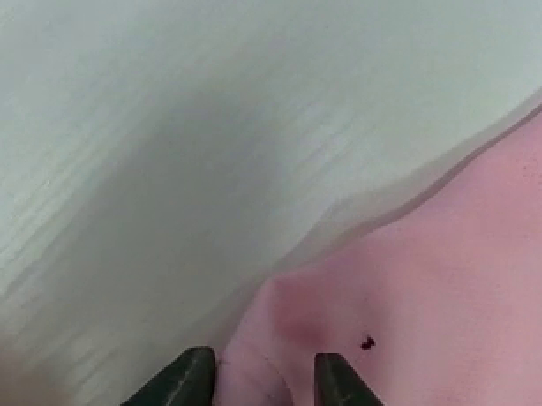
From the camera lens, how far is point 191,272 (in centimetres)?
15.3

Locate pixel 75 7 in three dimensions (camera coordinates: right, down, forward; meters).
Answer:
(-0.040, -0.040, 0.148)

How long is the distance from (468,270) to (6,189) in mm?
102

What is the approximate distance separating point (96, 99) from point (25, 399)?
68mm

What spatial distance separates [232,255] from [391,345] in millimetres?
41

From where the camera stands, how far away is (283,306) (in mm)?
151

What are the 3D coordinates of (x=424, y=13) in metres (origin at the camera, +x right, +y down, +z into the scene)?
(0.033, -0.040, 0.153)

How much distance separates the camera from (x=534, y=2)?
0.155m

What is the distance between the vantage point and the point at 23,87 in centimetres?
14.8

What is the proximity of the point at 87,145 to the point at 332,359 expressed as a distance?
2.69 inches

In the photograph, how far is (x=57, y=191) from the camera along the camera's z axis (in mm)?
149

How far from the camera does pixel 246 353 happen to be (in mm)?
149

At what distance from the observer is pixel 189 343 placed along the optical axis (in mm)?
154

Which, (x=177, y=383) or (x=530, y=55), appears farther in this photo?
(x=530, y=55)

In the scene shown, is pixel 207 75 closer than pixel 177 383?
No

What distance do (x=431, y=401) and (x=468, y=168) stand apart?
0.054 metres

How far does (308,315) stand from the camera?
150mm

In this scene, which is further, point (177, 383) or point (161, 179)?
point (161, 179)

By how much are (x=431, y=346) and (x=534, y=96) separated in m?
0.061

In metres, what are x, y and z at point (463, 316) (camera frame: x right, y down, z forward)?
(0.044, 0.026, 0.153)

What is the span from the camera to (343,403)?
0.347ft
